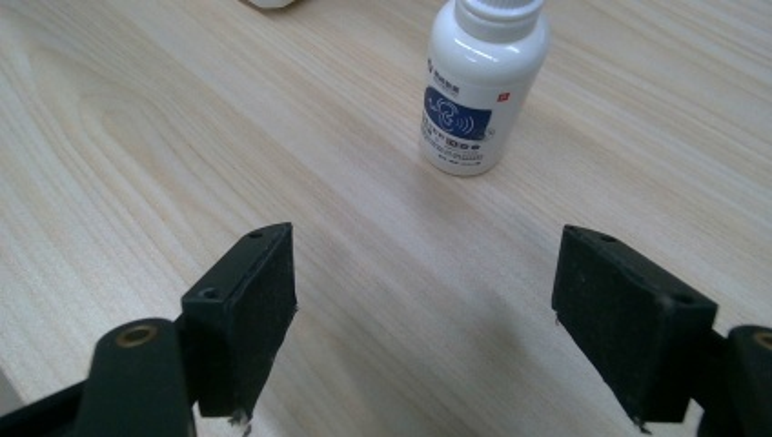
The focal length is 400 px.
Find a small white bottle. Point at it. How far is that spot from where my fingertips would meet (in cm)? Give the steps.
Where the fingertips would meet: pixel (416, 241), depth ≈ 11.2 cm
Small white bottle: pixel (479, 86), depth ≈ 10.0 cm
Ahead = object depth - fingertip depth = 10.0 - 11.2 = -1.2 cm
Right of the fingertips ≈ 1.5 cm
Down from the fingertips ≈ -4.0 cm
Distance = √(ahead² + right² + down²) = √((-1.2)² + 1.5² + (-4.0)²) = 4.4 cm
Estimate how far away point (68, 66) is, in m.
0.160
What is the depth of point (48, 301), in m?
0.121
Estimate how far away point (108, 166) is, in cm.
14.0
